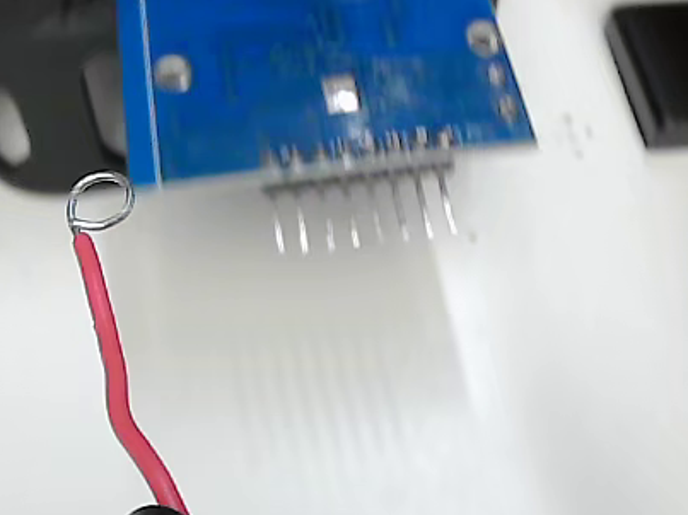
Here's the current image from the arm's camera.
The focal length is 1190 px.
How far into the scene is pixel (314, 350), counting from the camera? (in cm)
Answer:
30.8 cm
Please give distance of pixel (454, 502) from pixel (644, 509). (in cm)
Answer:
5.0 cm
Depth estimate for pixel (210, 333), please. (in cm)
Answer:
31.0 cm
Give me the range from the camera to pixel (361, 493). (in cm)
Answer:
28.7 cm
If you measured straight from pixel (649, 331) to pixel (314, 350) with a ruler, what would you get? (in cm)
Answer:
9.2 cm
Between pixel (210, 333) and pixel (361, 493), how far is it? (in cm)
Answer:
5.9 cm
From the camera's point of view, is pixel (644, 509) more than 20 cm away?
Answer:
Yes
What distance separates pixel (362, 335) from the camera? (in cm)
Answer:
31.1 cm
